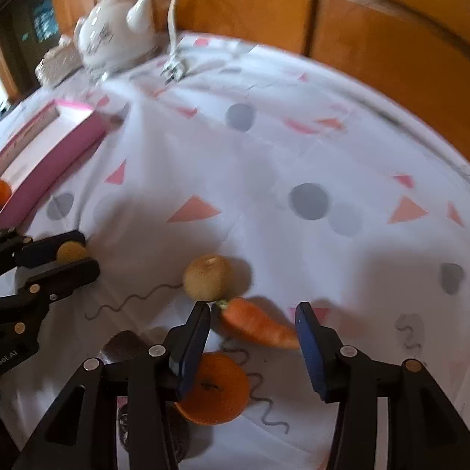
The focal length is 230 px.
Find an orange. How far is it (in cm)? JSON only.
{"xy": [214, 390], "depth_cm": 8.3}
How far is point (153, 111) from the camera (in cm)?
18.2
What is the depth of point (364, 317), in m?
0.130
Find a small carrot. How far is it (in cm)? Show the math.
Position in the image: (257, 323)
Endpoints: (250, 341), (267, 312)
Size in pixels = sqrt((267 - 250)^2 + (341 - 312)^2) = 34 px
Actual size ≈ 1.8 cm
Depth = focal length * actual size / size in pixels = 230 * 1.8 / 34 = 12.2 cm
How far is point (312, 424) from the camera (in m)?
0.100
